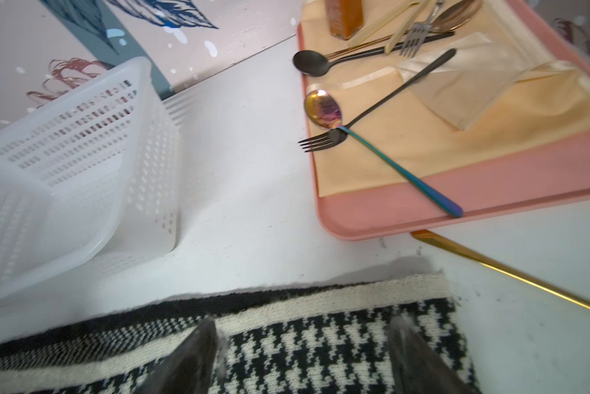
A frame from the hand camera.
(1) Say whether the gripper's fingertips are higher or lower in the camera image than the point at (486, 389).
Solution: The gripper's fingertips are higher in the camera image.
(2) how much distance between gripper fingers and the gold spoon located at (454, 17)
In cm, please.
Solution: Close to 38.7 centimetres.
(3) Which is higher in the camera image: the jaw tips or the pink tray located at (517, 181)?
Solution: The pink tray located at (517, 181) is higher in the camera image.
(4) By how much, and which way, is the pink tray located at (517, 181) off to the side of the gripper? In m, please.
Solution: Roughly 0.191 metres to the right.
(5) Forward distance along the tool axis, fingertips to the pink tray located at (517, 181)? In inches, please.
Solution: Something like 4.9 inches.
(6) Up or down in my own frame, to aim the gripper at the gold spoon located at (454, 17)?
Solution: It's up in the gripper's frame.
